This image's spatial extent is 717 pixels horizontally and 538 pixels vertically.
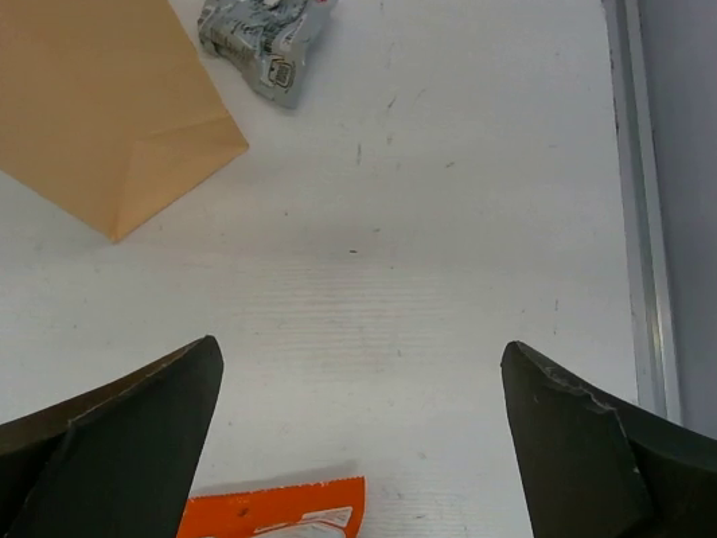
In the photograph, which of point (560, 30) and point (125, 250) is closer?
point (125, 250)

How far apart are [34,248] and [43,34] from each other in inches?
7.74

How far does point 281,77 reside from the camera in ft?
1.170

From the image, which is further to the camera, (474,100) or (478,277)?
(474,100)

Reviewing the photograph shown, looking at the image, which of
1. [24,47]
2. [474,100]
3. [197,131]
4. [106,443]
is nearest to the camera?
[106,443]

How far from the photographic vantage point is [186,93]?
0.265 m

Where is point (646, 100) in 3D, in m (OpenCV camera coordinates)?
(0.222, -0.130, 0.400)

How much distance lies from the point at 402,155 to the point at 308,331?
138 millimetres

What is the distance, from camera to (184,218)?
355 mm

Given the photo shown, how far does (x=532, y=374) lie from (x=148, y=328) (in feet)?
0.918

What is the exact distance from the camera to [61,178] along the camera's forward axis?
260 mm

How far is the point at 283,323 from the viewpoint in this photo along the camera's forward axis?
1.123 feet

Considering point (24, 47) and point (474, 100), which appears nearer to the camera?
point (24, 47)

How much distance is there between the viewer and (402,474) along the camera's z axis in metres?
0.324

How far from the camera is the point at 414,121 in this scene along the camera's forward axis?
0.375 meters

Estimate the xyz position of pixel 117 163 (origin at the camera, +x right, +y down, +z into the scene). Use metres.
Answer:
(-0.124, -0.054, 0.279)

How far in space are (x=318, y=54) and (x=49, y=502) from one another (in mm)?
362

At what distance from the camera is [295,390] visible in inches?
13.13

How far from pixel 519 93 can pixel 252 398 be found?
283 millimetres

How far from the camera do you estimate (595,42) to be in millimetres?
395

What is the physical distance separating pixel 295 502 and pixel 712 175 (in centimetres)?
34.3

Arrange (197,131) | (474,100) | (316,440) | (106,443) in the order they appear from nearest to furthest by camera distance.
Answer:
1. (106,443)
2. (197,131)
3. (316,440)
4. (474,100)

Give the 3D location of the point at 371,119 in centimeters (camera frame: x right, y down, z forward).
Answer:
(1.0, -10.5, 37.4)
